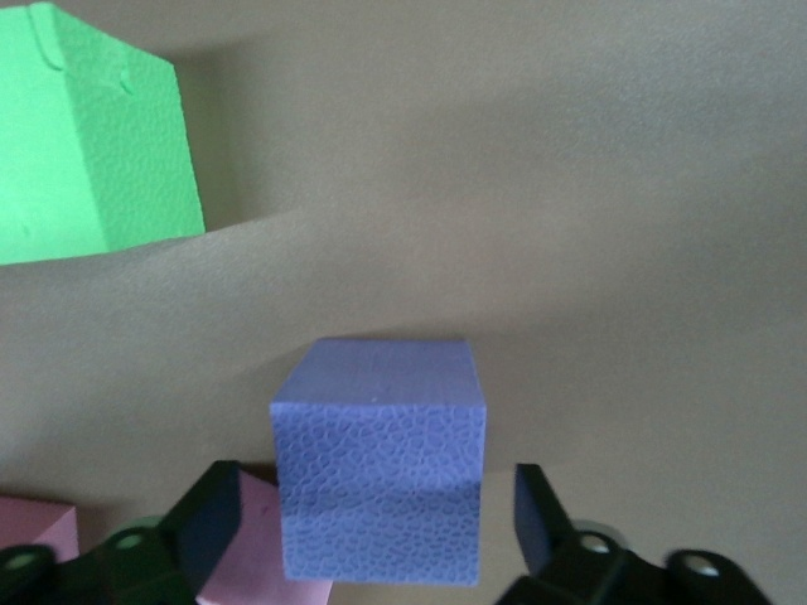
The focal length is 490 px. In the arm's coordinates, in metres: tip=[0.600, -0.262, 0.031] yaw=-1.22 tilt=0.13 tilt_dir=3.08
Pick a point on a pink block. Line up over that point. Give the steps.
Pink block: at (247, 576)
Spot straight below the gripper: (376, 492)
Gap right in the picture ≈ -0.044 m
Gap up in the picture ≈ -0.027 m
Picture right, in the arm's axes = (cos(yaw), sin(yaw)) = (cos(-1.22), sin(-1.22)) = (0.344, -0.939)
Picture up, in the arm's axes = (-sin(yaw), cos(yaw)) = (0.939, 0.344)
Move = gap right * picture right + gap up * picture up = -0.044 * (0.344, -0.939) + (-0.027) * (0.939, 0.344) = (-0.040, 0.032) m
Target = tip + move = (0.600, -0.262) + (-0.040, 0.032) = (0.560, -0.230) m
Length of the move = sqrt((-0.040)^2 + 0.032^2) = 0.051 m
Already lined up (within 0.02 m)? 0.051 >= 0.02, so no
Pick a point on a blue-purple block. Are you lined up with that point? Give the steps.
Blue-purple block: at (380, 419)
Spot straight below the gripper: (376, 492)
Gap right in the picture ≈ 0.004 m
Gap up in the picture ≈ 0.038 m
Picture right, in the arm's axes = (cos(yaw), sin(yaw)) = (cos(-1.22), sin(-1.22)) = (0.344, -0.939)
Picture up, in the arm's axes = (-sin(yaw), cos(yaw)) = (0.939, 0.344)
Move = gap right * picture right + gap up * picture up = 0.004 * (0.344, -0.939) + 0.038 * (0.939, 0.344) = (0.037, 0.009) m
Target = tip + move = (0.600, -0.262) + (0.037, 0.009) = (0.637, -0.253) m
Length of the move = sqrt(0.037^2 + 0.009^2) = 0.038 m
Lined up (within 0.02 m)? 0.038 >= 0.02, so no
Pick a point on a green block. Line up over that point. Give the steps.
Green block: at (96, 170)
Spot straight below the gripper: (376, 492)
Gap right in the picture ≈ -0.068 m
Gap up in the picture ≈ 0.105 m
Picture right, in the arm's axes = (cos(yaw), sin(yaw)) = (cos(-1.22), sin(-1.22)) = (0.344, -0.939)
Picture up, in the arm's axes = (-sin(yaw), cos(yaw)) = (0.939, 0.344)
Move = gap right * picture right + gap up * picture up = -0.068 * (0.344, -0.939) + 0.105 * (0.939, 0.344) = (0.075, 0.100) m
Target = tip + move = (0.600, -0.262) + (0.075, 0.100) = (0.675, -0.162) m
Length of the move = sqrt(0.075^2 + 0.100^2) = 0.125 m
Already lined up (within 0.02 m)? 0.125 >= 0.02, so no
